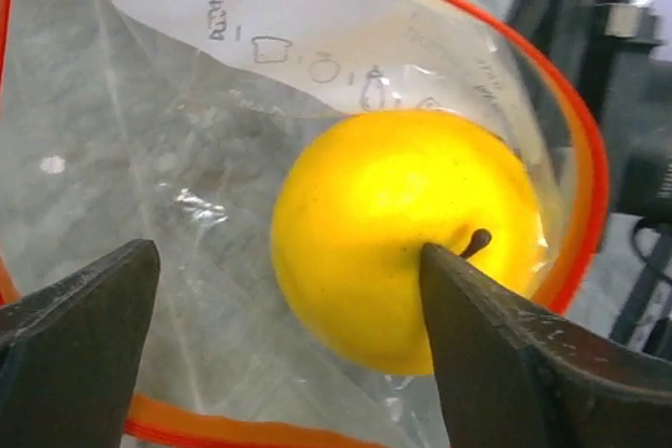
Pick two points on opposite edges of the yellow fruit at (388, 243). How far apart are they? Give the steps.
True span ≈ 7.6 cm
Edge pixels: (296, 316), (508, 149)
Span in the image = √((508 - 296)² + (316 - 149)²) = 270 px
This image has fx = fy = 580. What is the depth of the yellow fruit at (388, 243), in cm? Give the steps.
Distance from the camera = focal length × true span / span in the image = 580 × 7.6 / 270 = 16.3 cm
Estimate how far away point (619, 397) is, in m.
0.064
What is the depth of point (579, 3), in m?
0.178
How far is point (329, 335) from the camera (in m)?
0.161
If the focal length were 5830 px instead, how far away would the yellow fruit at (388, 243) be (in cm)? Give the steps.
Distance from the camera = focal length × true span / span in the image = 5830 × 7.6 / 270 = 164.1 cm
